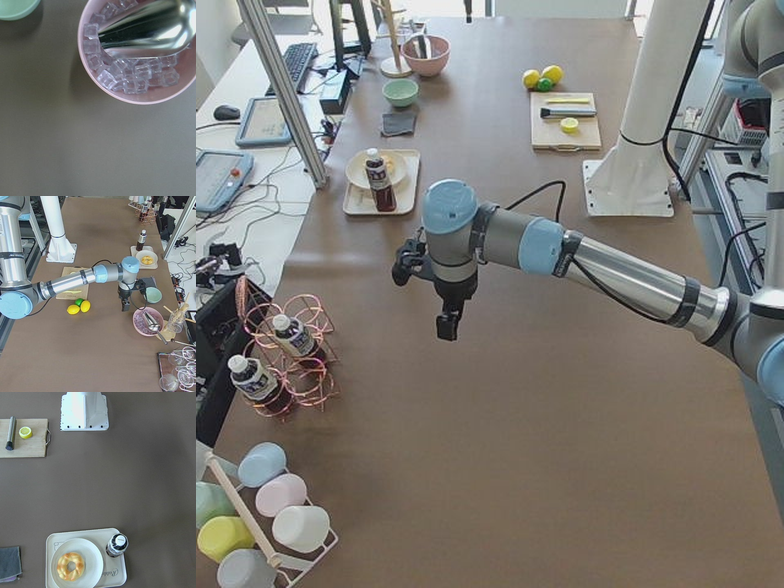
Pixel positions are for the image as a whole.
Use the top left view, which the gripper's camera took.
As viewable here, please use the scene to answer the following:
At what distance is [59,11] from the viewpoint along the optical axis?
0.368m

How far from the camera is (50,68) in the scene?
368 millimetres

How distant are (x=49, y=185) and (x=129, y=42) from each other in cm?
31.1

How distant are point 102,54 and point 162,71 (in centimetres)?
10.4

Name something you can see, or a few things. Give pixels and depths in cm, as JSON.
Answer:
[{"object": "metal scoop", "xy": [149, 26], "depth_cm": 20.3}]

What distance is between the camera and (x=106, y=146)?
1.256 feet

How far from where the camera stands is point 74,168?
0.377m

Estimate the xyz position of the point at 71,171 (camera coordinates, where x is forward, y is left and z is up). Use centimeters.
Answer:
(37.6, 5.3, -14.6)

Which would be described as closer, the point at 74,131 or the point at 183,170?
the point at 74,131

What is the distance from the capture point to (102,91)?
0.381 m

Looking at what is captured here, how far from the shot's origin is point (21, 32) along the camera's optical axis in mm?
360

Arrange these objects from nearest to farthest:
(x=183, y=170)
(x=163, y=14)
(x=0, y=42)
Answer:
1. (x=163, y=14)
2. (x=0, y=42)
3. (x=183, y=170)

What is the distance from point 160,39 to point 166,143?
257 millimetres

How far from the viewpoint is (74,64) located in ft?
1.223

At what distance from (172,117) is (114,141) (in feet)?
0.427

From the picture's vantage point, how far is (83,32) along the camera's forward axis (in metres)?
0.289

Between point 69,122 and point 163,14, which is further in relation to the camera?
point 69,122

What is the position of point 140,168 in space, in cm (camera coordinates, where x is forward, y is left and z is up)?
(39.1, -8.7, -14.4)
